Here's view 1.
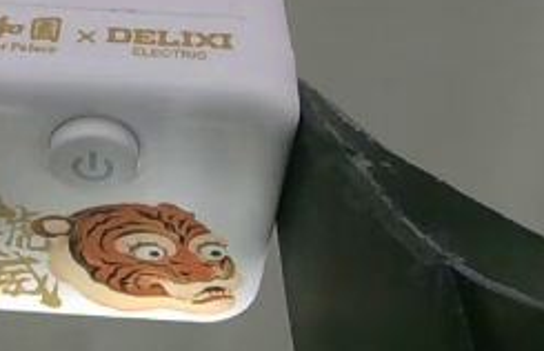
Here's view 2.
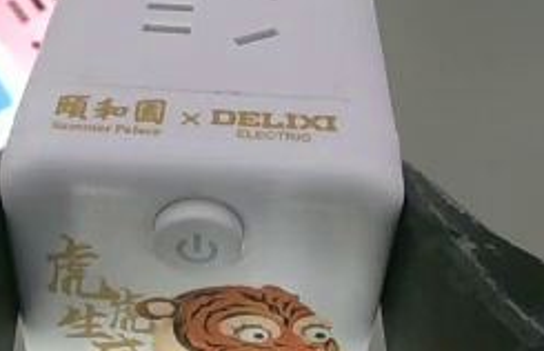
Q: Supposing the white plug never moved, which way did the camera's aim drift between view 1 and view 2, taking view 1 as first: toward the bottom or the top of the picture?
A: the top
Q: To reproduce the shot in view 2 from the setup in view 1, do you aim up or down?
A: up
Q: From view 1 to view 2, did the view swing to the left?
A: yes
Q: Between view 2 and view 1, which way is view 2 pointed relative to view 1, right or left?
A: left
